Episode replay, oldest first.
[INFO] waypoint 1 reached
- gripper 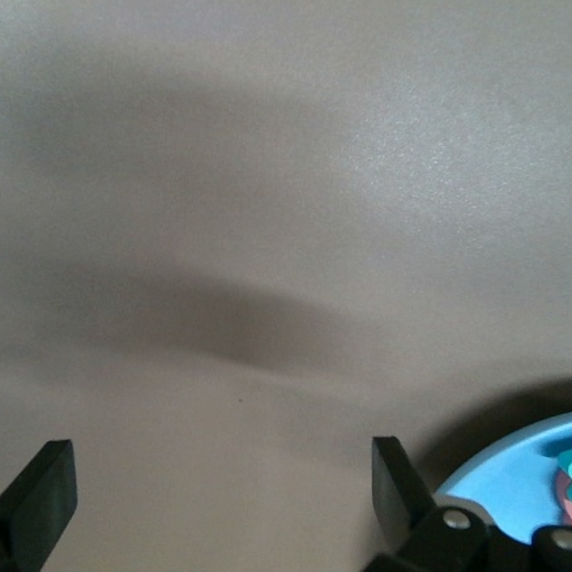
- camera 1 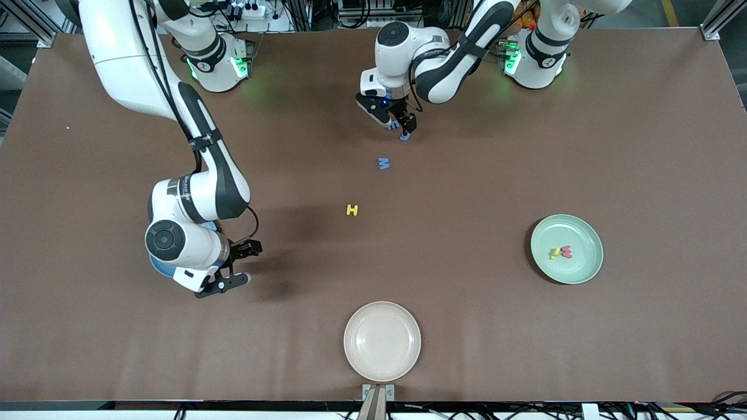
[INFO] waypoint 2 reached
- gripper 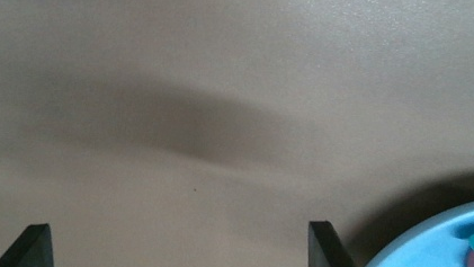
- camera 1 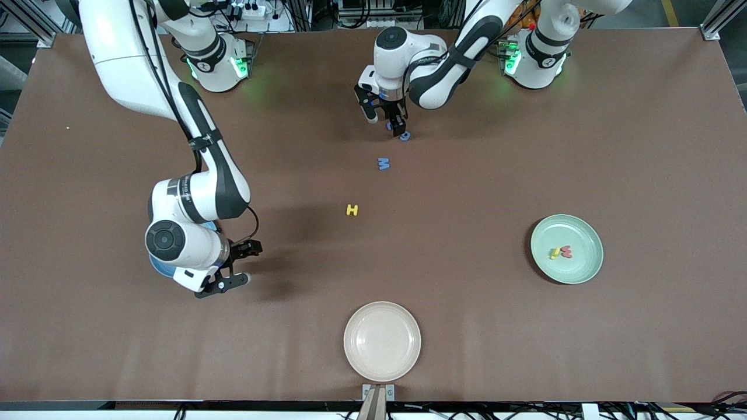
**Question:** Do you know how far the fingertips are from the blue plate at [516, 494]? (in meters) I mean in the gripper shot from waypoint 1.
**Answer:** 0.146

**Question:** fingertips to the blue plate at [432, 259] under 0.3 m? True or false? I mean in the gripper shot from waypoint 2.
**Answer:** true

